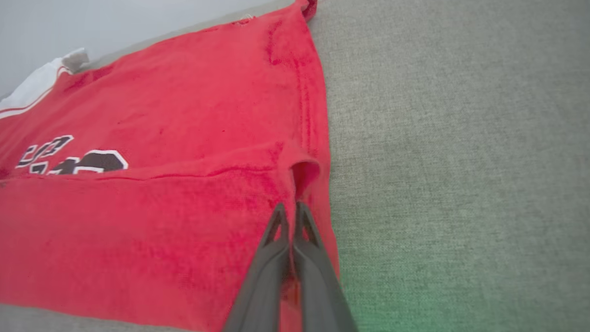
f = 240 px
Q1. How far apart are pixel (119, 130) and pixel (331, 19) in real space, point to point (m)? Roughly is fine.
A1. 0.19 metres.

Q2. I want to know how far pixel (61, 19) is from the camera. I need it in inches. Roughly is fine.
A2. 15 inches.

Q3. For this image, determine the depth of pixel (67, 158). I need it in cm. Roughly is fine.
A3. 18 centimetres.

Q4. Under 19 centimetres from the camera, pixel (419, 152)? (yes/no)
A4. Yes.

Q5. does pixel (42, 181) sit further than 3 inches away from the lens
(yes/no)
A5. Yes.

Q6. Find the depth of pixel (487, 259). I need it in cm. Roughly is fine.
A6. 10 centimetres.

